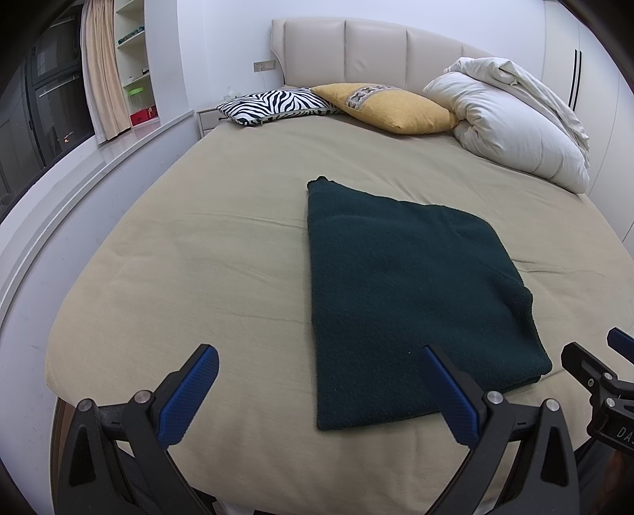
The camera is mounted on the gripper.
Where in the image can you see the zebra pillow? x=277, y=105
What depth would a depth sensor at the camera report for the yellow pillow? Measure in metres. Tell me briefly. The distance from the camera to the yellow pillow is 0.576 m.
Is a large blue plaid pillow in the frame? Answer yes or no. No
